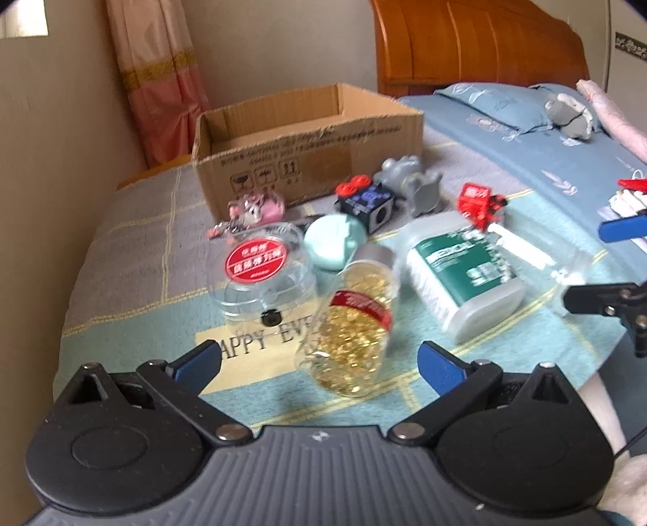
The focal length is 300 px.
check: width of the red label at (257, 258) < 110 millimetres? yes
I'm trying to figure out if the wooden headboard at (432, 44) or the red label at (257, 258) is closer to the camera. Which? the red label
